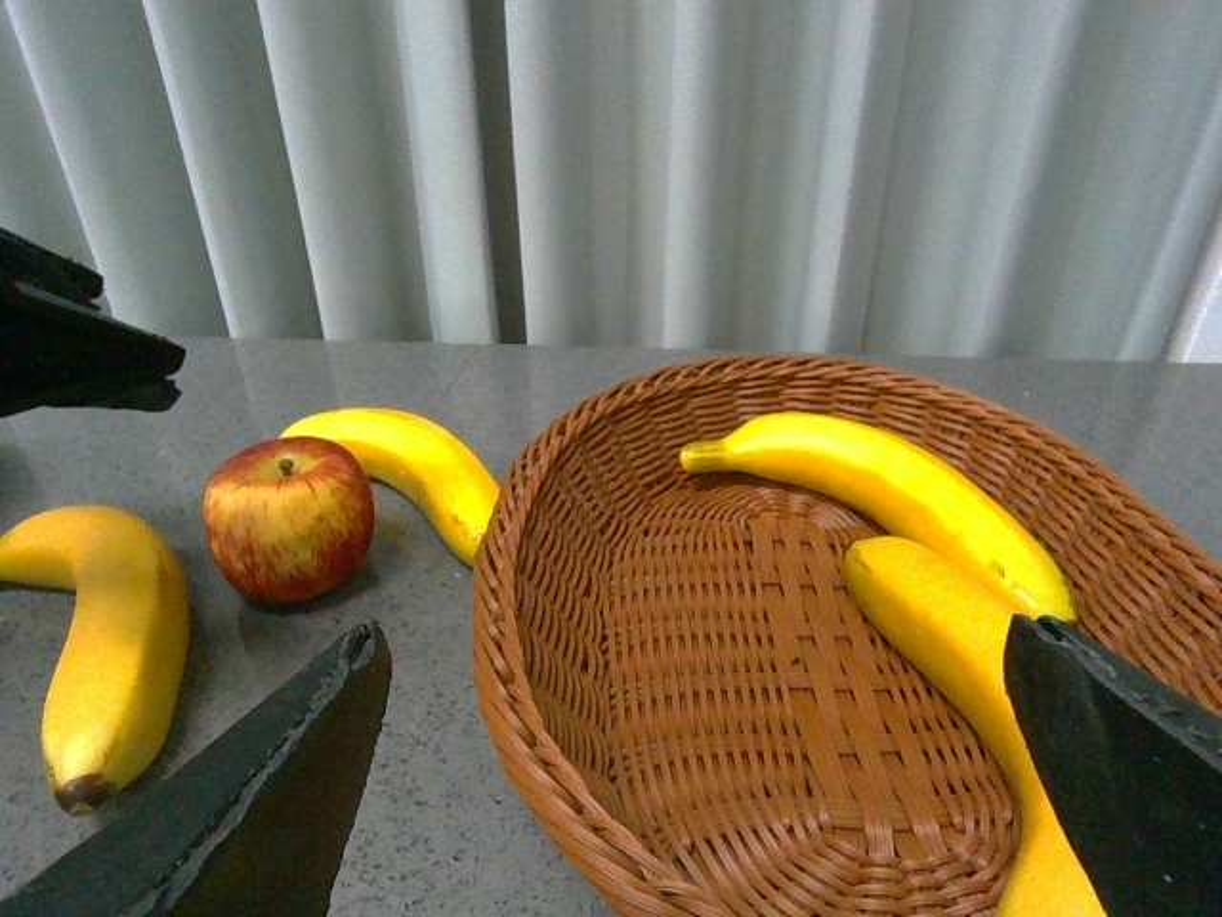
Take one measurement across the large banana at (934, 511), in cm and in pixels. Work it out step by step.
Actual size ≈ 15.7 cm
Edge pixels: (737, 430), (1053, 560)
Apparent size = sqrt((1053 - 737)^2 + (560 - 430)^2) = 342 px
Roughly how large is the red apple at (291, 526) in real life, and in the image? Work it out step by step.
Actual size ≈ 7.5 cm
Edge pixels: (274, 441), (306, 598)
Apparent size = sqrt((306 - 274)^2 + (598 - 441)^2) = 160 px
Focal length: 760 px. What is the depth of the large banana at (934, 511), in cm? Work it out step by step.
Distance = focal length * actual size / apparent size = 760 * 15.7 / 342 = 34.9 cm
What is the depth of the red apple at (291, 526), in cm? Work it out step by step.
Distance = focal length * actual size / apparent size = 760 * 7.5 / 160 = 35.6 cm
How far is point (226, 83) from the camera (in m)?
0.562
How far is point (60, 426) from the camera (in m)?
0.506
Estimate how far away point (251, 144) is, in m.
0.589
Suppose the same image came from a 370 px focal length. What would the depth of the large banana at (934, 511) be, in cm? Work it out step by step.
Distance = focal length * actual size / apparent size = 370 * 15.7 / 342 = 17.0 cm
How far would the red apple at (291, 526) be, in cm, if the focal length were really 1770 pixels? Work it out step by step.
Distance = focal length * actual size / apparent size = 1770 * 7.5 / 160 = 83.0 cm
